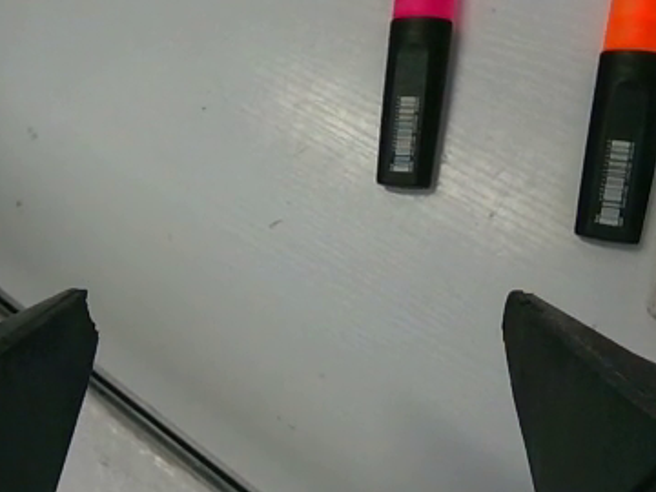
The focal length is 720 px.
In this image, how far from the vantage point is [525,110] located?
296 mm

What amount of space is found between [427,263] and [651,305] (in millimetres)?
89

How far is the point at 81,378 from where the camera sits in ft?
0.469

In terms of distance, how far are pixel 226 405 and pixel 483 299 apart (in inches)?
5.07

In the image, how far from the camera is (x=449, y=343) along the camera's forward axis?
29.9cm

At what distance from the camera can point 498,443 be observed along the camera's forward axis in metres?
0.287

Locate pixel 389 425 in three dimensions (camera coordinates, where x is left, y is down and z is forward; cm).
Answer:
(-2.6, 7.5, 30.5)

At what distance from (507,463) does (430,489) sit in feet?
0.110

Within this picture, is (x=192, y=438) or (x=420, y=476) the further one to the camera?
(x=192, y=438)

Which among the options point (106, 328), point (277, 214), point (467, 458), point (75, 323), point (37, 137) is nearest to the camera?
point (75, 323)

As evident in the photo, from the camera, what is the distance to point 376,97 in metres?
0.322

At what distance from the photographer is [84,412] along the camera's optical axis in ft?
1.173

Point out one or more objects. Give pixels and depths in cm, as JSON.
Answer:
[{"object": "table", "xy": [90, 4], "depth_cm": 39.3}, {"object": "pink highlighter", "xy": [418, 68], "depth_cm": 30.1}, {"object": "orange highlighter", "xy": [631, 104], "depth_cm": 26.8}]

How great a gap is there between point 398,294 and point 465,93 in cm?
9.1

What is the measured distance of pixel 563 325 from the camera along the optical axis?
12.1cm

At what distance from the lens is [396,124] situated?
0.995ft

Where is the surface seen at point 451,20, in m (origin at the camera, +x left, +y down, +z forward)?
(-0.052, -0.096, 0.302)

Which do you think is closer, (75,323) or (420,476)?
(75,323)
